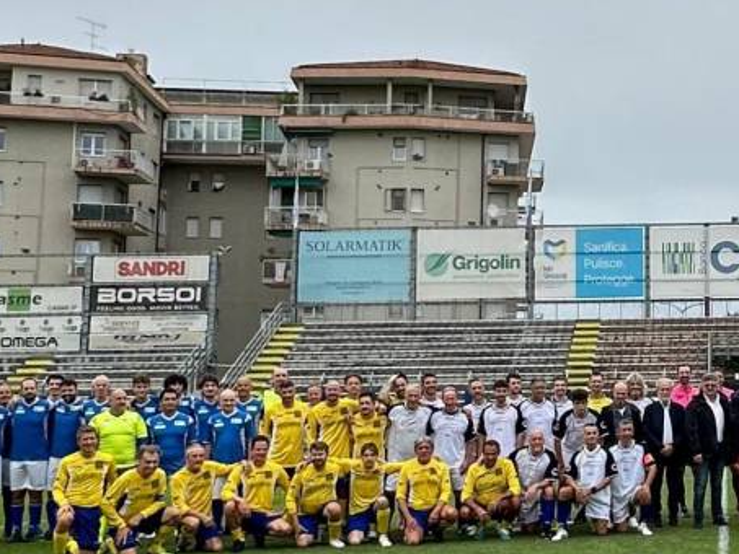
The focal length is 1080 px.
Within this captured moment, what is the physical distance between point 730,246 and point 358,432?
888 inches

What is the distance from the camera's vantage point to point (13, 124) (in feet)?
166

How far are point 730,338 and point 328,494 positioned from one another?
2356 cm

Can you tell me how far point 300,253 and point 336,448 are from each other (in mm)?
22930

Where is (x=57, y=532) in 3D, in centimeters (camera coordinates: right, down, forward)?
(-297, 244, 1023)

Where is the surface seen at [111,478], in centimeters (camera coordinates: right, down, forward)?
(-272, 213, 1136)

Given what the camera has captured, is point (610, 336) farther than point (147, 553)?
Yes

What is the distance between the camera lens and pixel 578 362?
104ft

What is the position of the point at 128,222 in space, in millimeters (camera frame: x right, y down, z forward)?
(-11037, -2463, 50092)

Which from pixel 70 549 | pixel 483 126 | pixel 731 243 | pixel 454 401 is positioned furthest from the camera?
pixel 483 126

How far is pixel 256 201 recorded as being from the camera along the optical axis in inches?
2162

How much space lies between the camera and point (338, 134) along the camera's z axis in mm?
50912

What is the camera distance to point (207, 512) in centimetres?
1124

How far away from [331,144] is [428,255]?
18.1 m

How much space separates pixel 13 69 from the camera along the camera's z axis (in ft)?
169

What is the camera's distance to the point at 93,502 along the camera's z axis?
1078 cm

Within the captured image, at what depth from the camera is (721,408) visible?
1209cm

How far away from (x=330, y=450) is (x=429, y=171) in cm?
3887

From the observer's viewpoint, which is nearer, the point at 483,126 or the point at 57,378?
the point at 57,378

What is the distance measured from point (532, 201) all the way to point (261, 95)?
16.3m

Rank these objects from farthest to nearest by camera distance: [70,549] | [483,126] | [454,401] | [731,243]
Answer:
[483,126], [731,243], [454,401], [70,549]

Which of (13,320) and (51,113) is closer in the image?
(13,320)

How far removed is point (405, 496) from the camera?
11446 mm
